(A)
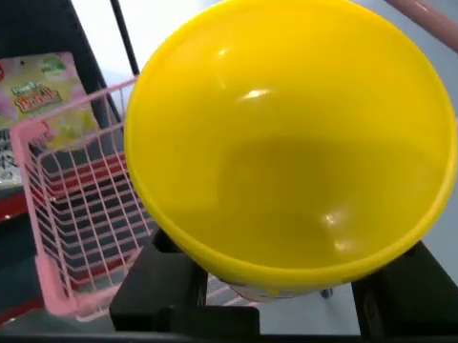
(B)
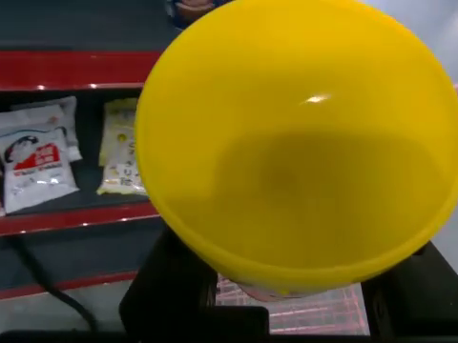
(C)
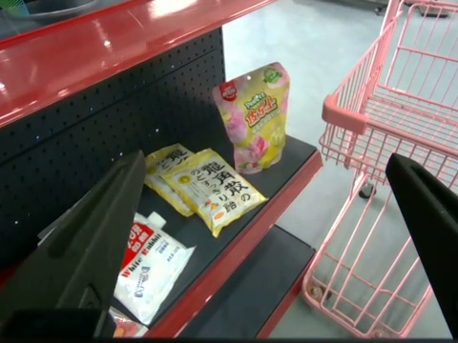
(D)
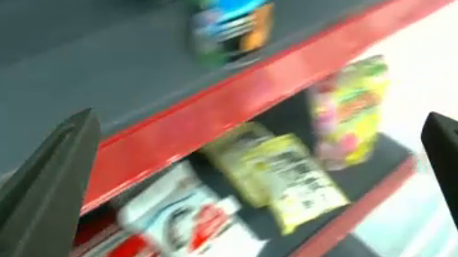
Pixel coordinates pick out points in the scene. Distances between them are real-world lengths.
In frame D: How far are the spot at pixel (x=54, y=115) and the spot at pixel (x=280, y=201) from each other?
My estimate is 48.3 cm.
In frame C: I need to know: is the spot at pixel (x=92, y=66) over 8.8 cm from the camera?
yes
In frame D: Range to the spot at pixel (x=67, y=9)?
I'd estimate 47.2 cm.
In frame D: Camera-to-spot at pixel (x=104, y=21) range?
That's 44.4 cm.
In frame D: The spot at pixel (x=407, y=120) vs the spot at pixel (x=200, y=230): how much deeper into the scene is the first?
The spot at pixel (x=407, y=120) is 95.4 cm farther back.
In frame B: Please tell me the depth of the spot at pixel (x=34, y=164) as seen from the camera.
I'd say 70.9 cm.
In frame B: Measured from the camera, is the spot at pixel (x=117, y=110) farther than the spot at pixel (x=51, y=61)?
yes
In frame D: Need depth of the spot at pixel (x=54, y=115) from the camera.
It's about 32.6 cm away.
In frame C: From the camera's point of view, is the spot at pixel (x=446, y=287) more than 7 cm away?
yes
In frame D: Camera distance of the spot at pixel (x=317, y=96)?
72.1 cm or so.
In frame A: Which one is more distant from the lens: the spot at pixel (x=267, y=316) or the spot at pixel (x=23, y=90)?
Farther: the spot at pixel (x=267, y=316)
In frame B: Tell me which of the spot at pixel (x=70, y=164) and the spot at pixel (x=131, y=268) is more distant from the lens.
That's the spot at pixel (x=131, y=268).
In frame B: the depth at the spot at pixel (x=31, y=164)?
Looks like 70.8 cm.
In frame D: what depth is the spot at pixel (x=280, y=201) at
72.9 cm.
